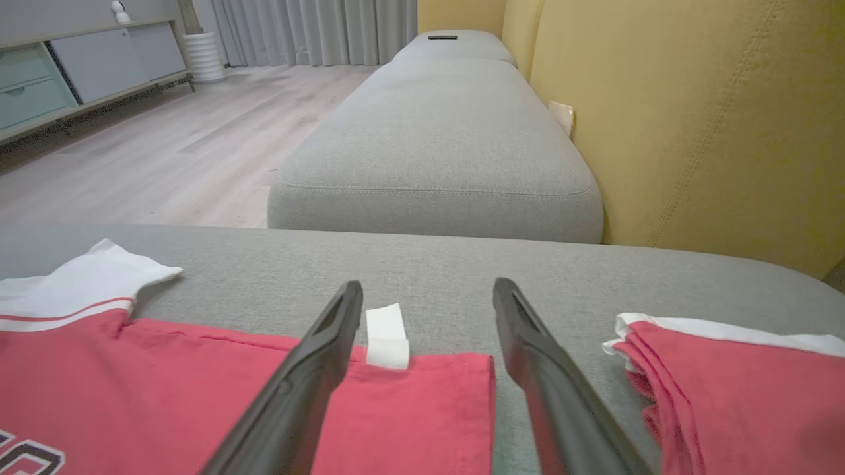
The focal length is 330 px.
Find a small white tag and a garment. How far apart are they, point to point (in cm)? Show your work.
Small white tag: pixel (388, 350), depth: about 20.9 cm
Garment: pixel (127, 394), depth: about 18.6 cm
Difference across the image: about 15.4 cm
Depth difference = 20.9 - 18.6 = 2.3 cm
Total distance = sqrt(difference across the image^2 + depth difference^2) = sqrt(15.4^2 + 2.3^2) = 15.6 cm
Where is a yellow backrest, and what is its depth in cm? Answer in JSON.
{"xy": [700, 83], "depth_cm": 35.7}
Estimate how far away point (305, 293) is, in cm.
26.1
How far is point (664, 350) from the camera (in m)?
0.166
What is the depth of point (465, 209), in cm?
49.8
